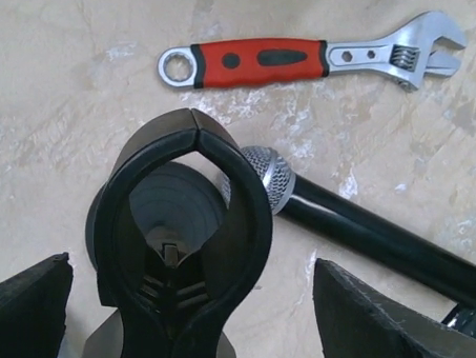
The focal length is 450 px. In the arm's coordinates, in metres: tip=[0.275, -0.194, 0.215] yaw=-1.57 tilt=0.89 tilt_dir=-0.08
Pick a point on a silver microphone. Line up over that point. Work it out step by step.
Silver microphone: pixel (307, 203)
Spot straight below the gripper: (192, 266)
Gap right in the picture ≈ 0.093 m
Gap up in the picture ≈ 0.025 m
Picture right, in the arm's axes = (cos(yaw), sin(yaw)) = (cos(-1.57), sin(-1.57)) = (0.001, -1.000)
Picture up, in the arm's axes = (-sin(yaw), cos(yaw)) = (1.000, 0.001)
Move = gap right × picture right + gap up × picture up = 0.093 × (0.001, -1.000) + 0.025 × (1.000, 0.001) = (0.025, -0.093) m
New position = tip + move = (0.275, -0.194) + (0.025, -0.093) = (0.300, -0.287) m
Distance to move = √(0.025² + (-0.093)²) = 0.096 m
Already lined up (within 0.02 m)? 0.096 ≥ 0.02, so no
